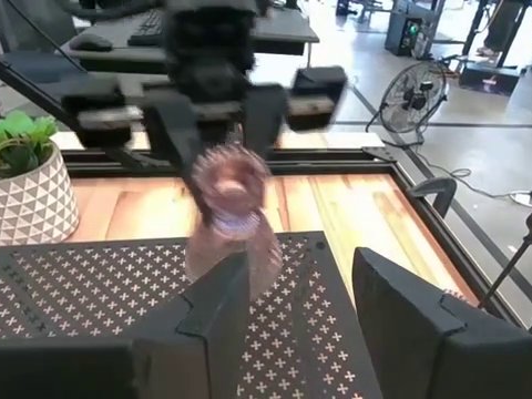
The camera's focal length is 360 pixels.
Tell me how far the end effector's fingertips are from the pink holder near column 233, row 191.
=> 8.5 cm
